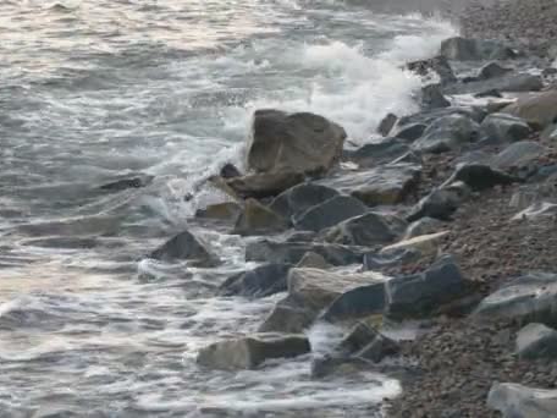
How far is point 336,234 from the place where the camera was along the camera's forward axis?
17.5m

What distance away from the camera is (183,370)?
519 inches

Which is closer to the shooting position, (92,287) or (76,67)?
(92,287)

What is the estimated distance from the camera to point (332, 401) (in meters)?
12.2

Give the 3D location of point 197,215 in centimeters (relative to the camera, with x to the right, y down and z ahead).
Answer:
(-62, 5, 2019)

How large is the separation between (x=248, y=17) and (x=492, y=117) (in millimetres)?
20746

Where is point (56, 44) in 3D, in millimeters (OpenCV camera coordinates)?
(-3075, -2279, 36976)

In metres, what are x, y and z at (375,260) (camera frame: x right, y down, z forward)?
(0.58, 0.31, 15.98)

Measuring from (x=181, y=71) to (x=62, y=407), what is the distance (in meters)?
20.8

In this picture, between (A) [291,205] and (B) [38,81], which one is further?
(B) [38,81]

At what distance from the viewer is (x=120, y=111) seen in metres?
28.2

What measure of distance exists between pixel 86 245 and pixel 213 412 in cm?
657

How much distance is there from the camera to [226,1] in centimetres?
4638

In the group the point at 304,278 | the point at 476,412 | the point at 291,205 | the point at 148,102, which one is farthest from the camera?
the point at 148,102

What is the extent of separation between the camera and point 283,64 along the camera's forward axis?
33687 millimetres

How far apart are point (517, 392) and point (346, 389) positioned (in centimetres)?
161

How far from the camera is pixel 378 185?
1986cm

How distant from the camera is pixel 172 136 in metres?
25.9

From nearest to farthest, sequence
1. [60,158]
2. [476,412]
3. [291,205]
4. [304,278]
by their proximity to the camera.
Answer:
[476,412]
[304,278]
[291,205]
[60,158]

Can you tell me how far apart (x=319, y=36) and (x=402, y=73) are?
8.18 meters

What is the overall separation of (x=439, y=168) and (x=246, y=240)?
2.79 metres

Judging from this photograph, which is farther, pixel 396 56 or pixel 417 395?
pixel 396 56

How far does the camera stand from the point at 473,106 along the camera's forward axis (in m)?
25.4
